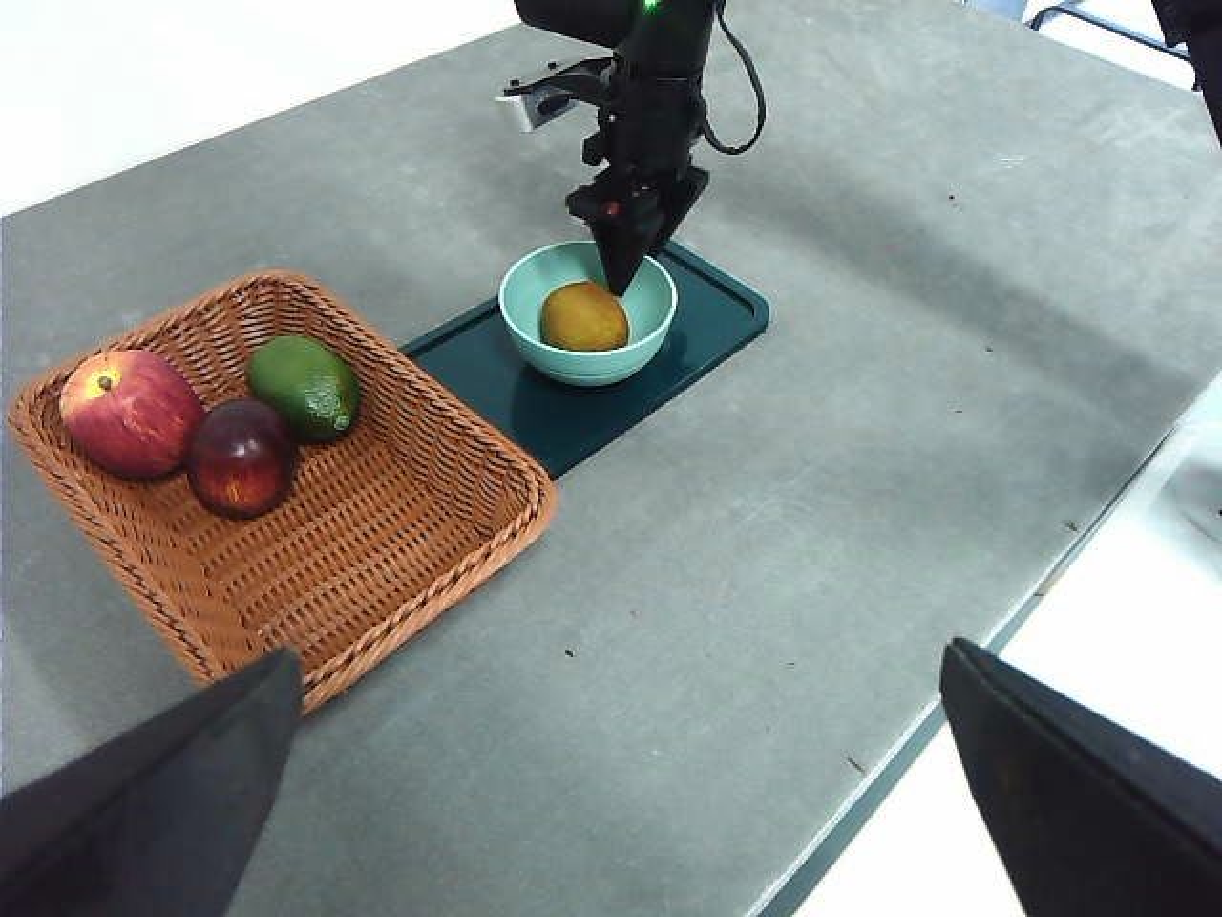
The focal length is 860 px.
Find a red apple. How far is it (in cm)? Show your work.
Position in the image: (128, 409)
Edges: (88, 457), (174, 370)
Apparent span = √((174 - 88)² + (457 - 370)²) = 122 px
Real span ≈ 6.7 cm
Depth = focal length × real span / apparent span = 860 × 6.7 / 122 = 47.2 cm
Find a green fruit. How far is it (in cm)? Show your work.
Position in the image: (294, 373)
Edges: (264, 345), (349, 427)
Apparent span = √((349 - 264)² + (427 - 345)²) = 118 px
Real span ≈ 7.4 cm
Depth = focal length × real span / apparent span = 860 × 7.4 / 118 = 53.9 cm
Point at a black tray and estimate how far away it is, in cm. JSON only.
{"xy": [562, 425], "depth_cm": 58.7}
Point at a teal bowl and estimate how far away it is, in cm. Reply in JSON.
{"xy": [566, 262], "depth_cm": 63.2}
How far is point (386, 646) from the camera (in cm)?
41.5
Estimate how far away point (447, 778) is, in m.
0.432
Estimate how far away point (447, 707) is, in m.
0.456
